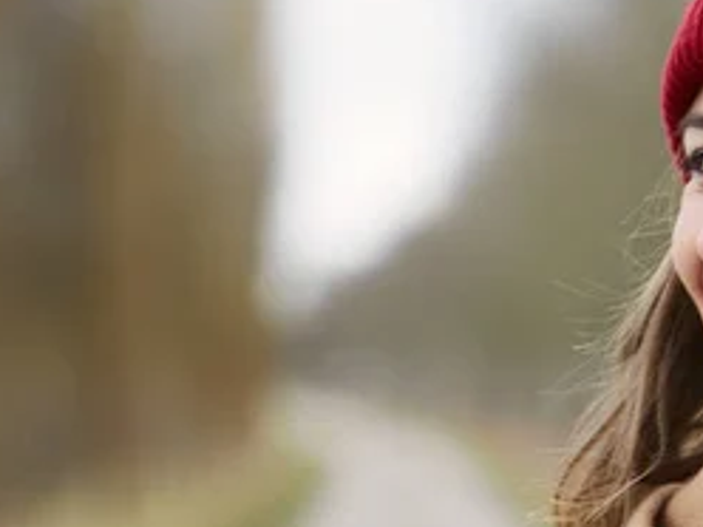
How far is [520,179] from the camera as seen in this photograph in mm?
27643

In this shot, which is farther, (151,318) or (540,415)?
(540,415)

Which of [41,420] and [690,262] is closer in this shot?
[690,262]

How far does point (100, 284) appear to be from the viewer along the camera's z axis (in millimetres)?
20568

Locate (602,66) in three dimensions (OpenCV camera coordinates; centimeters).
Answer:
(248, -195, 1814)

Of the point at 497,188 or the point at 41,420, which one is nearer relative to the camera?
the point at 41,420

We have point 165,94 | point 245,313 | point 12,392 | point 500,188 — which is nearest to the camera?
point 12,392

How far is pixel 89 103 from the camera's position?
19785 mm

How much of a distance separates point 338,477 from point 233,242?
5.30 metres

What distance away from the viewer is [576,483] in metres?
1.96

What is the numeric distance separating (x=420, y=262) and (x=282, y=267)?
1547 centimetres

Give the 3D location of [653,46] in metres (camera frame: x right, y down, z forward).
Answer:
(2.36, -1.69, 14.33)

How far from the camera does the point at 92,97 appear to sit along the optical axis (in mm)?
19724

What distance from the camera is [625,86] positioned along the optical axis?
16742 mm

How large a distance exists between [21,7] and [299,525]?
32.5 feet

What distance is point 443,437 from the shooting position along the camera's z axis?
5160 cm

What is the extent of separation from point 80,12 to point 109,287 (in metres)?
3.31

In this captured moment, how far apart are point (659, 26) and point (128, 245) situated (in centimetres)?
967

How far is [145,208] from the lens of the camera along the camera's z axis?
78.8ft

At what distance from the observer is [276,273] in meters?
45.1

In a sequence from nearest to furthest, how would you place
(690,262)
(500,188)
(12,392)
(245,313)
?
1. (690,262)
2. (12,392)
3. (500,188)
4. (245,313)

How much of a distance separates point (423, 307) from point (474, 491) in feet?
115

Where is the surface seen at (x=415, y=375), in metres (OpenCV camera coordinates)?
(2.54, 4.47, 72.66)
